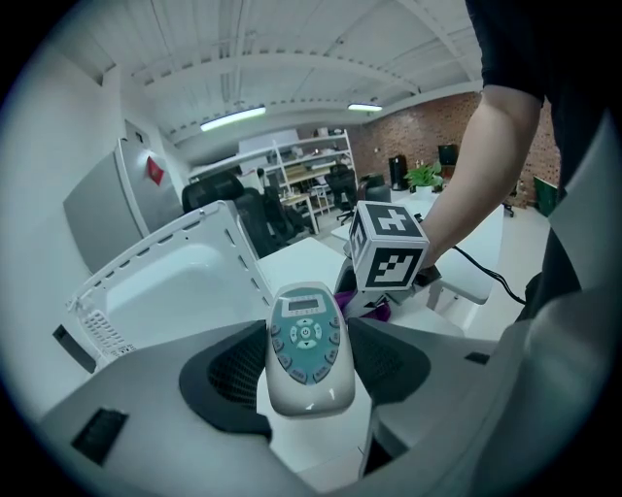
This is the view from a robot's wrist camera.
Going by depth from the camera, is pixel (212,278) the nearer one relative to pixel (279,347)? Return a boolean.
Answer:
False
Need to know the nearer one: the remote located at (308,345) or pixel (316,174).
Answer:
remote located at (308,345)
Please report the distance between the lens and pixel (249,198). In centimetres, please. Just the number.
Answer:
82.3
Which is at less depth: pixel (329,141) or pixel (295,325)?
Answer:
pixel (295,325)
